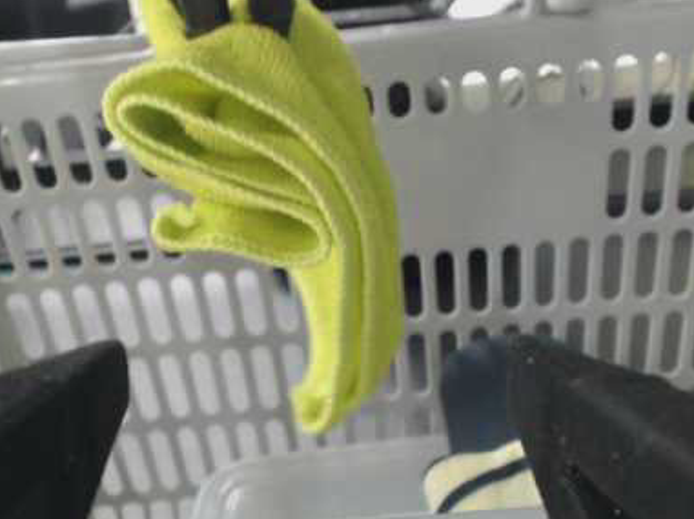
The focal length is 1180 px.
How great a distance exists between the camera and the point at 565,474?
134mm

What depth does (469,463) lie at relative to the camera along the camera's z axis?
0.386m

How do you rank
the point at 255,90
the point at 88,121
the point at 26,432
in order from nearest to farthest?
the point at 26,432, the point at 255,90, the point at 88,121

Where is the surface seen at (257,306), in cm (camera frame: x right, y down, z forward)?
(-3.8, 2.0, 49.9)

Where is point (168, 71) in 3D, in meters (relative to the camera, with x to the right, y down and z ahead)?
(-0.037, -0.039, 0.245)

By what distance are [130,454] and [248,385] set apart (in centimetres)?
6.5

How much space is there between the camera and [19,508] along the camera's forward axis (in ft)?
0.409

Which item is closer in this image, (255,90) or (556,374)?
(556,374)

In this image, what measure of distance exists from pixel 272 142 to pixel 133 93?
0.031 meters

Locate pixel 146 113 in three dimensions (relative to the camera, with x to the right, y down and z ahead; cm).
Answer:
(-4.3, -3.1, 25.6)

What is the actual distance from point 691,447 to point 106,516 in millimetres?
455

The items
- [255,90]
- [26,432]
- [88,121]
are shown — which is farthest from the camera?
[88,121]

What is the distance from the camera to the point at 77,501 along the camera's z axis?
135 millimetres

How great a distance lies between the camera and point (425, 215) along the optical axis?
0.477m

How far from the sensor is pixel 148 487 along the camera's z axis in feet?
1.729

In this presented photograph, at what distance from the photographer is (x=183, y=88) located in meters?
0.248

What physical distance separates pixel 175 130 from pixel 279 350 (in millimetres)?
254

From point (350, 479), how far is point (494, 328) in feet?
0.292

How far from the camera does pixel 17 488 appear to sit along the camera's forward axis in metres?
0.114

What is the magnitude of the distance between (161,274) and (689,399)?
0.384 meters

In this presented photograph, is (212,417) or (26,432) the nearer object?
(26,432)

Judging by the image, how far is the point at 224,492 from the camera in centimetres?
50.1

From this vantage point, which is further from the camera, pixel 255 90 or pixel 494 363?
pixel 494 363
